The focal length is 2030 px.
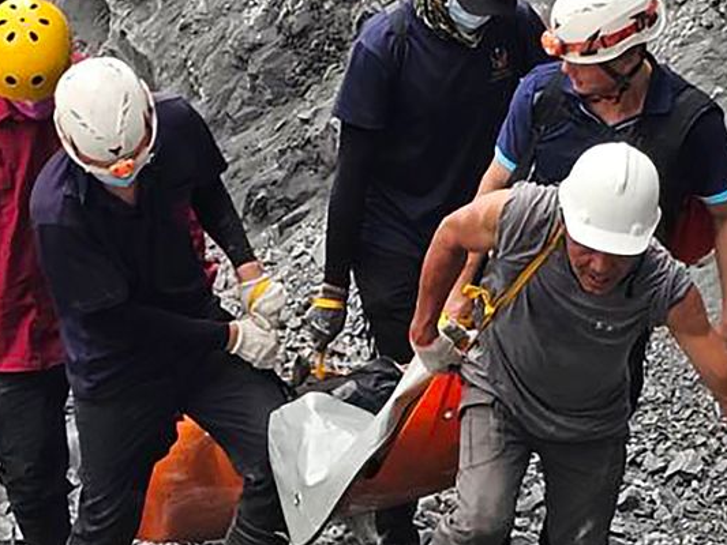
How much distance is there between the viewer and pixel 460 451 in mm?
5951

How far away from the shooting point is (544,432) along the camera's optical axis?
5.67 metres

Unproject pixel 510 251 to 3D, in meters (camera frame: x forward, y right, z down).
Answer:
(5.47, 0.40, -0.06)

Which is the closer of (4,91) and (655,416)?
(4,91)

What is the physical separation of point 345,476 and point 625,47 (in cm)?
149

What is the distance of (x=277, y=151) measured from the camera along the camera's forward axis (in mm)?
11477

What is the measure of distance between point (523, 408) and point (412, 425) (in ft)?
1.95

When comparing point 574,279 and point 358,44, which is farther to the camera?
point 358,44

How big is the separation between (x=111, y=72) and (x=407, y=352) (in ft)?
5.01

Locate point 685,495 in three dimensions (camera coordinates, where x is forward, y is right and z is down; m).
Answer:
(8.04, 1.29, 0.89)

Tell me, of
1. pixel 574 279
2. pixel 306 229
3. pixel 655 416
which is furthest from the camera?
pixel 306 229

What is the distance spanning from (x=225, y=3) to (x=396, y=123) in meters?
5.83

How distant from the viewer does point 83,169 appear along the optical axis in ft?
19.5

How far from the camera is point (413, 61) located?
649 centimetres

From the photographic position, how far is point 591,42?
227 inches

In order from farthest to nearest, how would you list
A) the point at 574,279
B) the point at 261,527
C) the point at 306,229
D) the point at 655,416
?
the point at 306,229 → the point at 655,416 → the point at 261,527 → the point at 574,279

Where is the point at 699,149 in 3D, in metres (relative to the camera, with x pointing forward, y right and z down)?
(5.96, 0.99, -0.37)

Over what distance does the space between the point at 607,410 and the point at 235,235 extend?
1435 mm

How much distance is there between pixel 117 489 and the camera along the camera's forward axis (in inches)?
252

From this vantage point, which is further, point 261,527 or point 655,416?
point 655,416

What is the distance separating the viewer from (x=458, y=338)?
5692mm

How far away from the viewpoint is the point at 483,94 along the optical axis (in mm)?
6604

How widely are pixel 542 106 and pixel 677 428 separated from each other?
281cm
